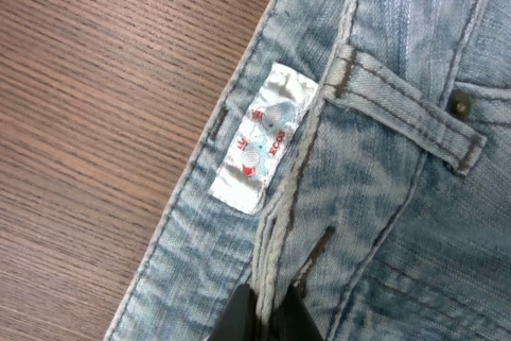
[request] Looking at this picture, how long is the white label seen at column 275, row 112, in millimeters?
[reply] 53
